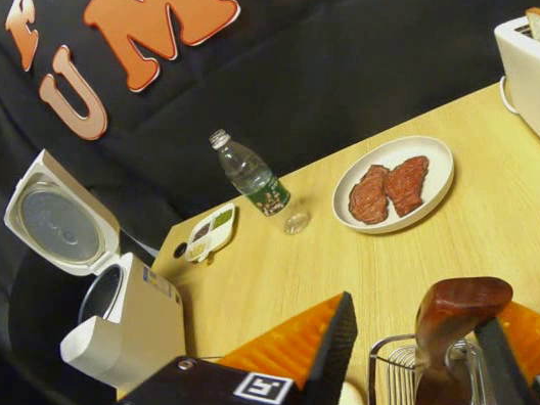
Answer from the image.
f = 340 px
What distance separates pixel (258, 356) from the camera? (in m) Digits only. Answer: 0.103
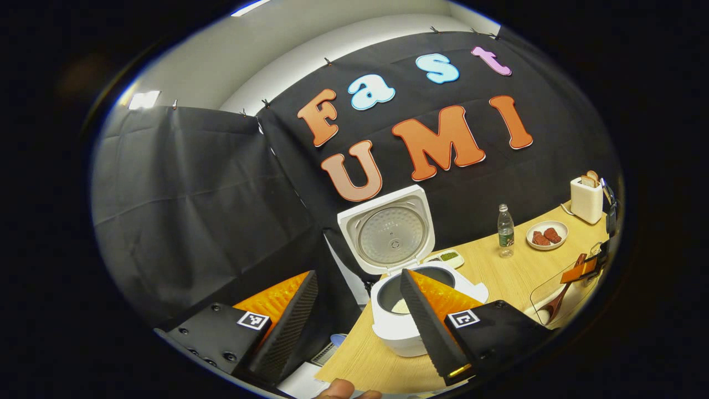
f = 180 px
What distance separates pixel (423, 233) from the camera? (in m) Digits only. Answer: 0.436
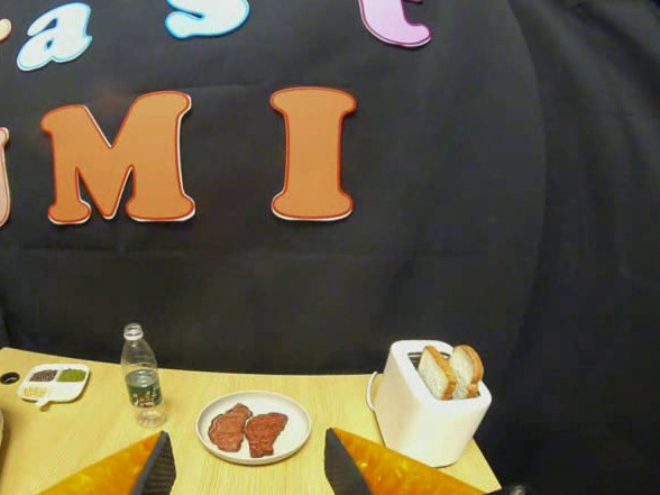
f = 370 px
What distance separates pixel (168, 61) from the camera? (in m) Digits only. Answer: 0.610
